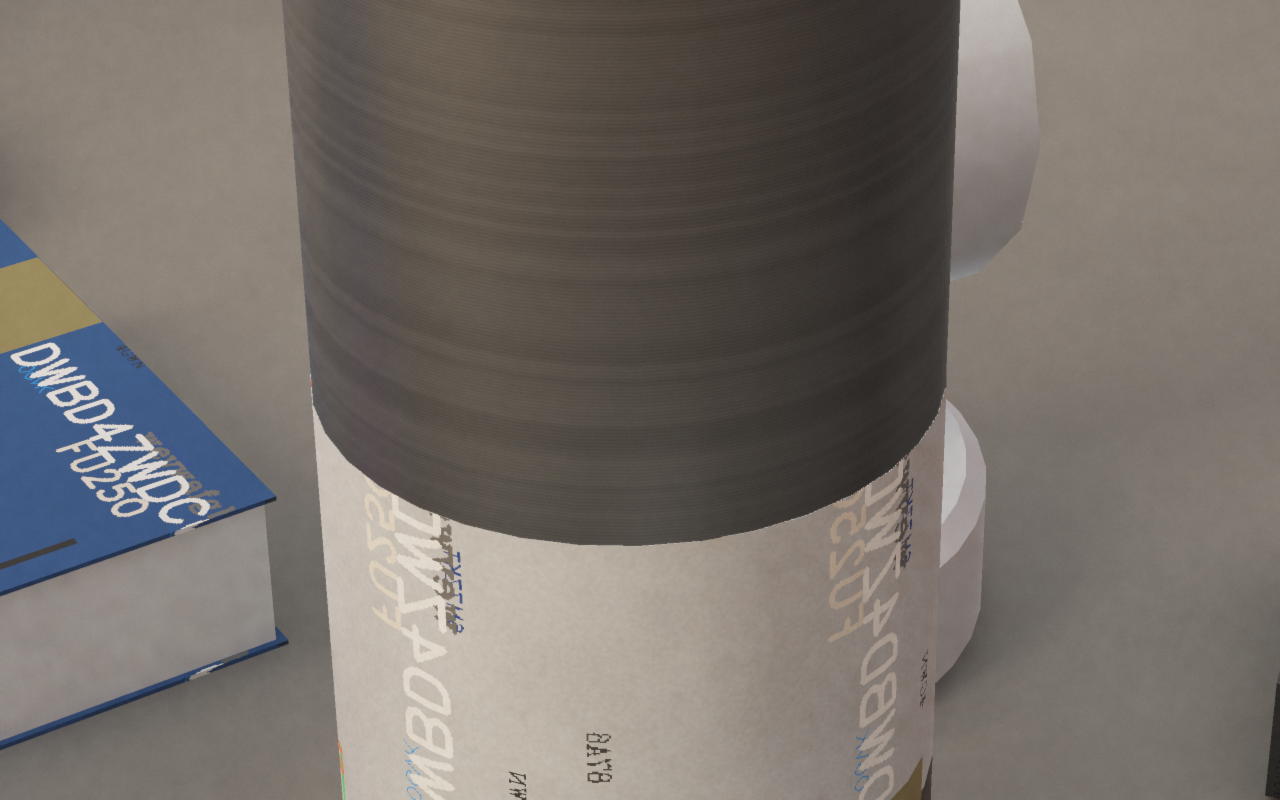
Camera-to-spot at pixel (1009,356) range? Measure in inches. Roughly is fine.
About 31 in.
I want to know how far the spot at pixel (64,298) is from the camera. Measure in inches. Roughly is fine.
About 29 in.
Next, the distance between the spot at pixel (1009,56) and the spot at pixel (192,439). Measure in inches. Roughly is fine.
About 7 in.
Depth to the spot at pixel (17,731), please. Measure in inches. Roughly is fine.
About 26 in.
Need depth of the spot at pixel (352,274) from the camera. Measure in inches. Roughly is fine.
About 17 in.
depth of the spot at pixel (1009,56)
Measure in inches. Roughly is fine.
About 24 in.
